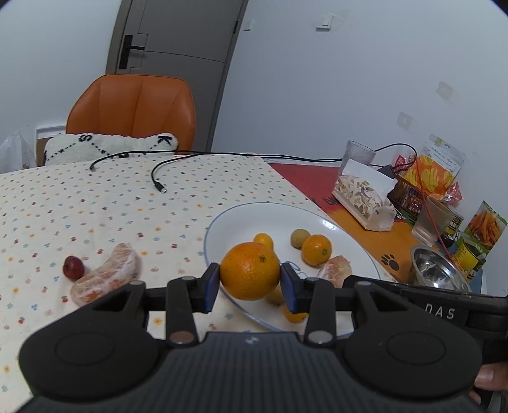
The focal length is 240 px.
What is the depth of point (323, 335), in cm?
6.1
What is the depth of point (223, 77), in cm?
156.8
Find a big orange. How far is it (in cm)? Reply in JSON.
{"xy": [250, 275], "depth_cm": 13.5}
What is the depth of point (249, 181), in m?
0.473
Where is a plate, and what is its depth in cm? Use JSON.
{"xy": [273, 211], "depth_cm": 32.4}
